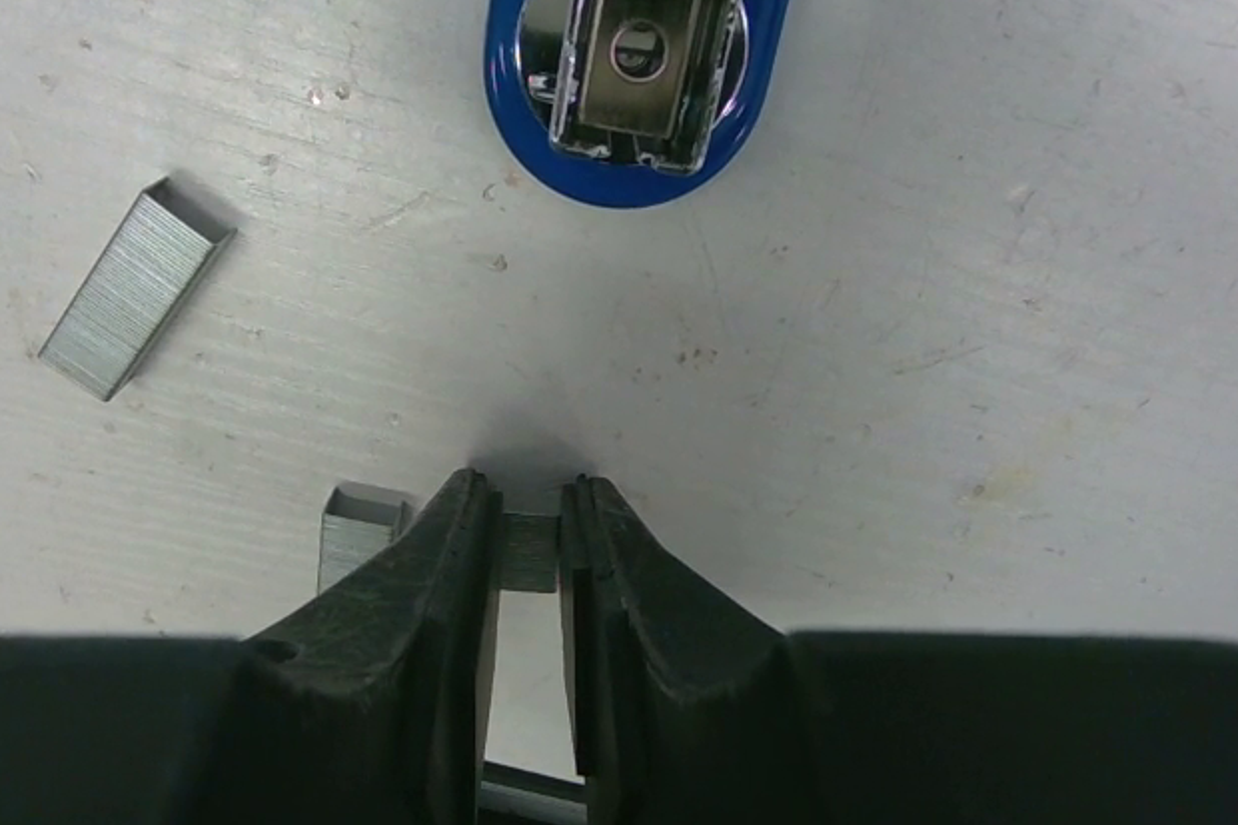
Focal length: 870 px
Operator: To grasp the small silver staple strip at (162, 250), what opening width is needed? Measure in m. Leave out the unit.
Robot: 0.013
